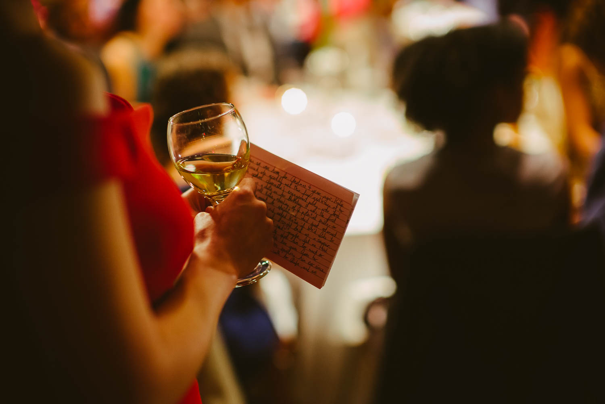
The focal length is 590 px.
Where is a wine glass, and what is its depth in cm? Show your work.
Position in the image: (211, 157)
Edge pixels: (195, 108), (255, 280)
Apparent span = √((255 − 195)² + (280 − 108)²) = 182 px
Real span ≈ 17.2 cm
Depth = focal length × real span / apparent span = 590 × 17.2 / 182 = 55.8 cm
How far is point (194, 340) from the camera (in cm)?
41.6
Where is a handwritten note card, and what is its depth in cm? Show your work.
Position in the image: (301, 215)
Edge pixels: (254, 144), (326, 278)
Apparent span = √((326 − 254)² + (278 − 144)²) = 152 px
Real span ≈ 13.8 cm
Depth = focal length × real span / apparent span = 590 × 13.8 / 152 = 53.6 cm
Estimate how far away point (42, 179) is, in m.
0.360
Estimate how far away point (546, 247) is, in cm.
61.4
